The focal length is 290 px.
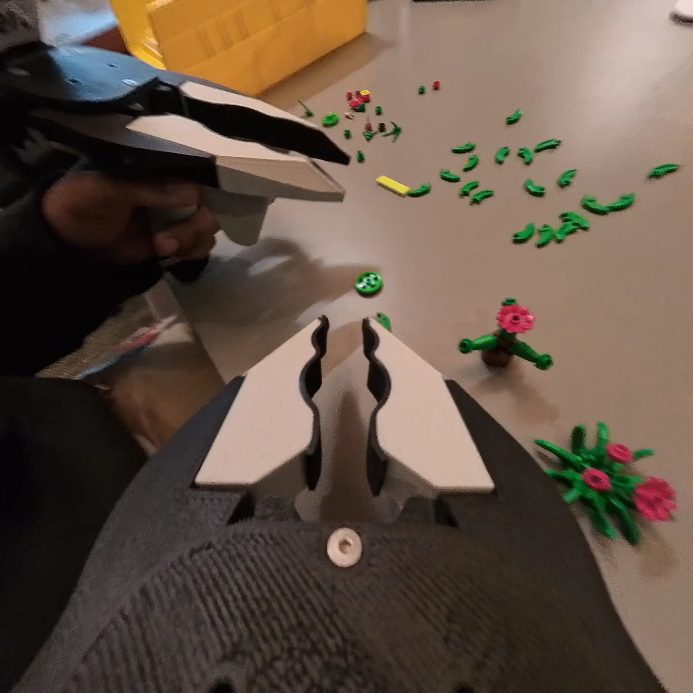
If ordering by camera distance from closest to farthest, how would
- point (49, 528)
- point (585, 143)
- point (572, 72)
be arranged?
point (49, 528) → point (585, 143) → point (572, 72)

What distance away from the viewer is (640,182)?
0.196 metres

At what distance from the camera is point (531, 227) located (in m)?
0.193

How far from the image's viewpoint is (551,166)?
0.220 meters

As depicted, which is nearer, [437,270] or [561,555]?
[561,555]

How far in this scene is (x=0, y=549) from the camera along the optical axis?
111 millimetres

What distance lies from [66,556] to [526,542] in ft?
0.557

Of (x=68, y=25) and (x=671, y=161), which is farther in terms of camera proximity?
(x=68, y=25)

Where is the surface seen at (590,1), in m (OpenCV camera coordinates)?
(0.274, -0.387, 0.326)

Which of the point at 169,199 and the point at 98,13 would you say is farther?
the point at 98,13

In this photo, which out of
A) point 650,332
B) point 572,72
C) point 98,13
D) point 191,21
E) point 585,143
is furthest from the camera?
point 98,13

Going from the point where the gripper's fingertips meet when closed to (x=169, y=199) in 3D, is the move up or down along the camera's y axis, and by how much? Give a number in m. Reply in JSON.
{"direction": "up", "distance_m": 0.063}

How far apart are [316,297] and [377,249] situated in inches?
2.32

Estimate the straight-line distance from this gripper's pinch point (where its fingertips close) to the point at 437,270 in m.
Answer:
0.085

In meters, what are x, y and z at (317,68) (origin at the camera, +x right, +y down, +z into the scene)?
(-0.039, -0.371, 0.389)

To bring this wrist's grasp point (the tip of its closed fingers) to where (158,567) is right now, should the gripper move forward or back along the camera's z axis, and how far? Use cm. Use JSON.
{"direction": "back", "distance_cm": 10.5}

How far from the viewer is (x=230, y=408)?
8.2cm

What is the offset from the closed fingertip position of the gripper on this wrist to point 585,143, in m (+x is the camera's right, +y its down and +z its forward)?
(0.184, -0.142, 0.071)

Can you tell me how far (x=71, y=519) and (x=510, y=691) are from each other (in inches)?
6.77

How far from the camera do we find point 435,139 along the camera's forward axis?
0.265 meters

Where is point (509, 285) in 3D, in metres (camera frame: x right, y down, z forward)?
(0.101, -0.038, 0.180)

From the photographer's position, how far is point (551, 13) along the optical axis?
332mm

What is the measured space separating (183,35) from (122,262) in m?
0.284

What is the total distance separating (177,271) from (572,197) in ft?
0.964

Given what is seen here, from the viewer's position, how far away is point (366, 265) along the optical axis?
8.34 inches

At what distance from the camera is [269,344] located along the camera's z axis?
0.197 metres

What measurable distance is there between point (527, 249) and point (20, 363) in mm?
380
